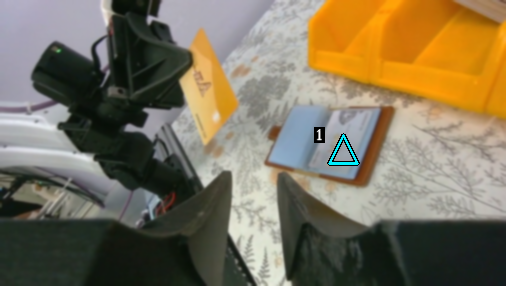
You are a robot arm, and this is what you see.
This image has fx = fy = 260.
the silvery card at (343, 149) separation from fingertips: 185 mm
